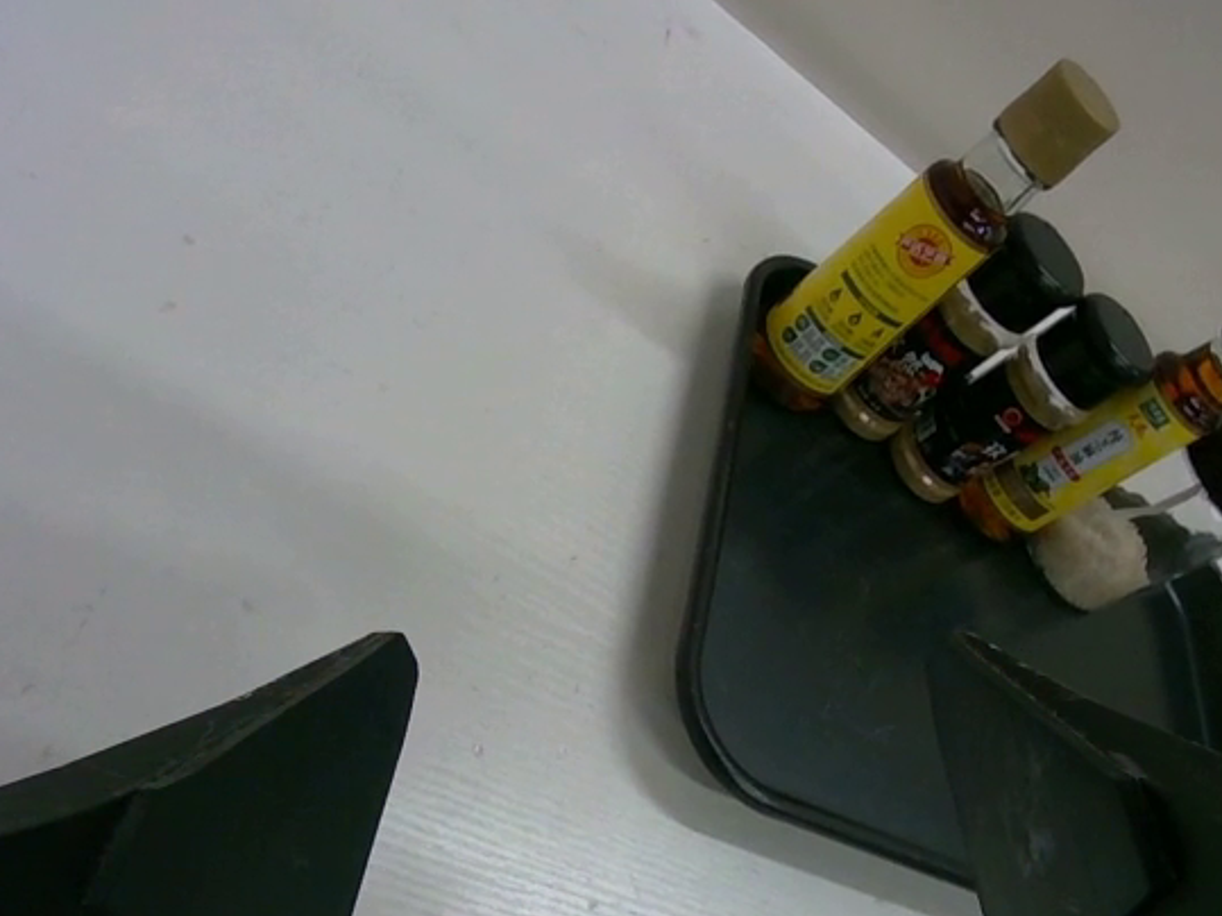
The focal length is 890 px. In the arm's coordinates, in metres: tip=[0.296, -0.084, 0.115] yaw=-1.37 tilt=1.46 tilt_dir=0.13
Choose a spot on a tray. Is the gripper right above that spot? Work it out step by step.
Tray: at (830, 581)
Going straight down, the gripper lands at: (436, 799)
Gap right in the picture ≈ 0.137 m
Gap up in the picture ≈ 0.106 m
Picture right, in the arm's axes = (cos(yaw), sin(yaw)) = (cos(-1.37), sin(-1.37)) = (0.199, -0.980)
Picture up, in the arm's axes = (-sin(yaw), cos(yaw)) = (0.980, 0.199)
Move = gap right · picture right + gap up · picture up = 0.137 · (0.199, -0.980) + 0.106 · (0.980, 0.199) = (0.131, -0.113) m
Goal = tip + move = (0.296, -0.084) + (0.131, -0.113) = (0.427, -0.197) m
Length of the move = √(0.131² + (-0.113)²) = 0.173 m
Lined up (within 0.02 m)? 0.173 ≥ 0.02, so no
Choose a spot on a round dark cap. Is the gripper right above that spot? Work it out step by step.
Round dark cap: at (1032, 280)
Going straight down, the gripper lands at: (436, 799)
Gap right in the picture ≈ 0.148 m
Gap up in the picture ≈ 0.183 m
Picture right, in the arm's axes = (cos(yaw), sin(yaw)) = (cos(-1.37), sin(-1.37)) = (0.199, -0.980)
Picture up, in the arm's axes = (-sin(yaw), cos(yaw)) = (0.980, 0.199)
Move = gap right · picture right + gap up · picture up = 0.148 · (0.199, -0.980) + 0.183 · (0.980, 0.199) = (0.209, -0.109) m
Goal = tip + move = (0.296, -0.084) + (0.209, -0.109) = (0.505, -0.193) m
Length of the move = √(0.209² + (-0.109)²) = 0.236 m
Lined up (within 0.02 m)? 0.236 ≥ 0.02, so no
